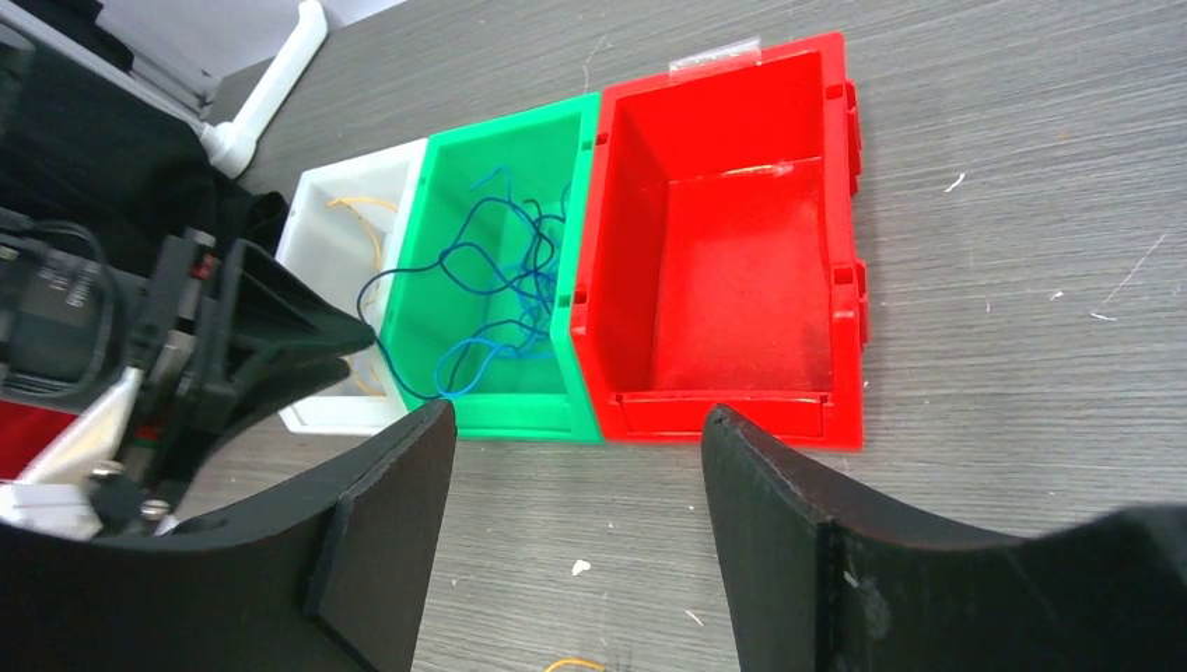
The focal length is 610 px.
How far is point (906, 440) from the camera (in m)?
0.27
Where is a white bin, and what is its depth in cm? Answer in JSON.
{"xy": [328, 248], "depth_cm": 43.9}
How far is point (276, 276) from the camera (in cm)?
28.5
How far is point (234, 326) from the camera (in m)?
0.25
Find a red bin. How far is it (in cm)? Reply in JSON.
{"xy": [718, 290], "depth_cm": 33.6}
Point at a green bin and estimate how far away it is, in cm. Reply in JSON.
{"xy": [525, 402], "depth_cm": 31.8}
